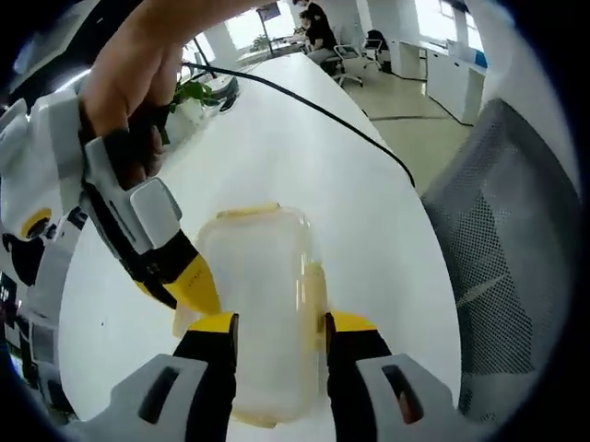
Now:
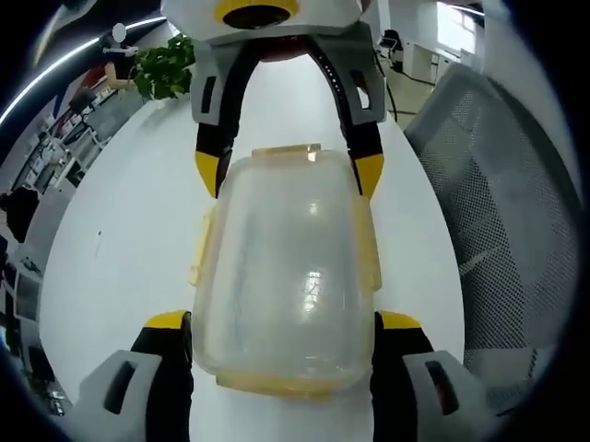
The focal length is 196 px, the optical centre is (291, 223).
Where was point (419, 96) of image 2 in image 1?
[412, 96]
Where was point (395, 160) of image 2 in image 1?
[410, 259]
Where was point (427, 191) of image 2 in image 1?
[446, 299]
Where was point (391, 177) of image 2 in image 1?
[404, 291]
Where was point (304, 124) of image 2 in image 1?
[292, 207]
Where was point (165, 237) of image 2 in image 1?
hidden
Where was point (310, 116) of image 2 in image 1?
[299, 190]
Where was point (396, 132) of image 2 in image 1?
[412, 201]
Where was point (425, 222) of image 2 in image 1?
[436, 346]
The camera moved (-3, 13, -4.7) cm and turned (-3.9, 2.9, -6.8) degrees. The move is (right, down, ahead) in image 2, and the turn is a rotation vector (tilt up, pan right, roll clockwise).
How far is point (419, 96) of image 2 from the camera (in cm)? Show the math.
In image 1: (412, 96)
Lens distortion: too large to triangulate
Estimated depth: about 178.2 cm
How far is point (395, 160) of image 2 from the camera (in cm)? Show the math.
In image 1: (410, 259)
Lens distortion: too large to triangulate
Estimated depth: about 23.8 cm
